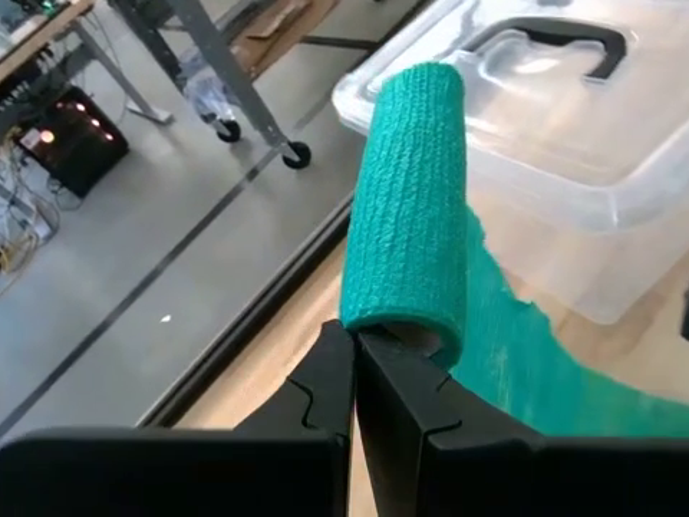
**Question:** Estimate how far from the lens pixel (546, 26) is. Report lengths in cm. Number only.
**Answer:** 32.9

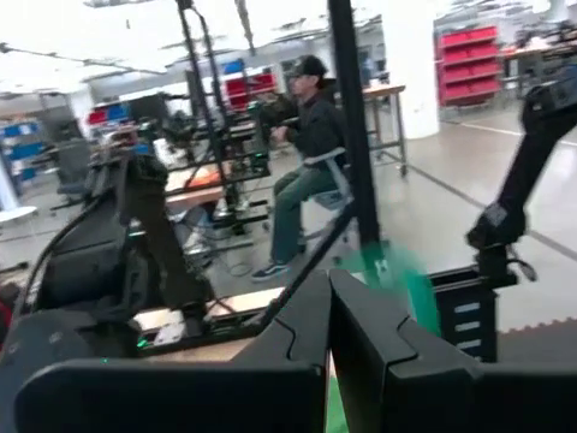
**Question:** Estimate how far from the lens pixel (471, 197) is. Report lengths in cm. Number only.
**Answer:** 316.9

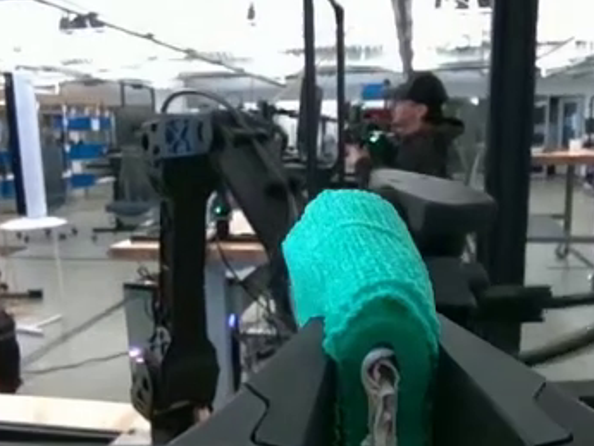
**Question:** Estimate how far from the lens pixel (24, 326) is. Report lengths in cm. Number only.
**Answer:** 351.8

